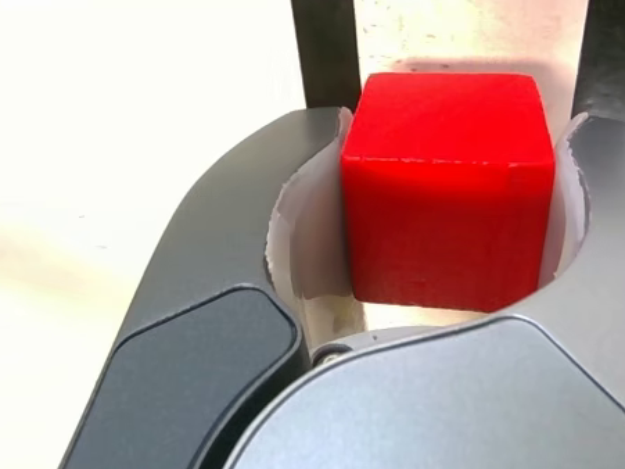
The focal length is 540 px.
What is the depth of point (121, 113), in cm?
18.7
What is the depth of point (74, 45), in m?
0.175
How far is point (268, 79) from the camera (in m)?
0.169
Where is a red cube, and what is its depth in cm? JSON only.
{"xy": [431, 181], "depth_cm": 10.3}
